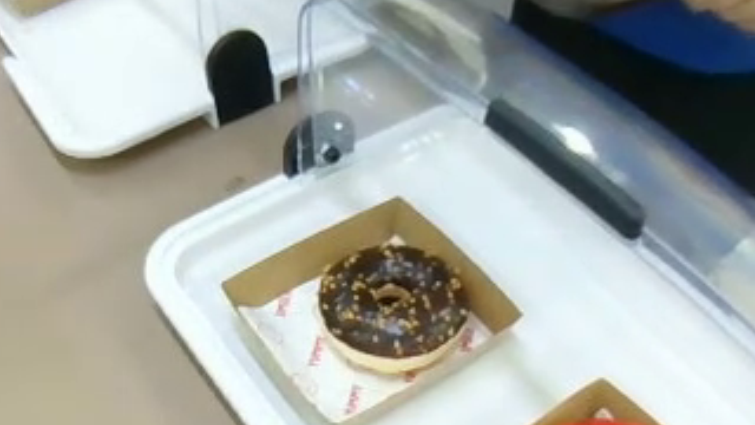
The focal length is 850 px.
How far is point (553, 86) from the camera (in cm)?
41.4
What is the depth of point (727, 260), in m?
0.345
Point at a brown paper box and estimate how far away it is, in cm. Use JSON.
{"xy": [300, 263], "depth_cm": 55.5}
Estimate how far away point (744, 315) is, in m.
0.328
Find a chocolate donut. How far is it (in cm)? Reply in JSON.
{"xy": [395, 310], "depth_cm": 52.0}
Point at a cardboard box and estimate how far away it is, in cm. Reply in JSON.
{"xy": [343, 395], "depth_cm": 50.9}
